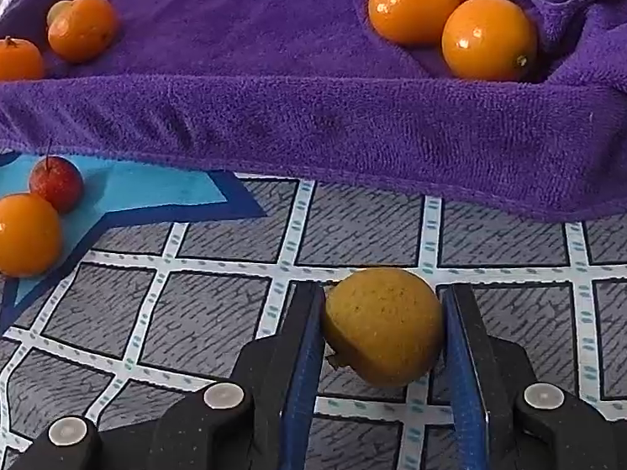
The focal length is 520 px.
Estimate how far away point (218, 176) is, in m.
0.180
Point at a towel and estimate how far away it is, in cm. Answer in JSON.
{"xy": [249, 58], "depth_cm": 22.2}
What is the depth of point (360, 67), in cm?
20.3
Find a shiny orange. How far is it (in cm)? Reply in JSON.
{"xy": [487, 35], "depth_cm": 17.0}
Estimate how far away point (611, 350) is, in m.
0.116
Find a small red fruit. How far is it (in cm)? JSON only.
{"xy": [53, 176], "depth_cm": 17.2}
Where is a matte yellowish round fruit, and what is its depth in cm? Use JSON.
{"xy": [380, 320], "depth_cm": 10.5}
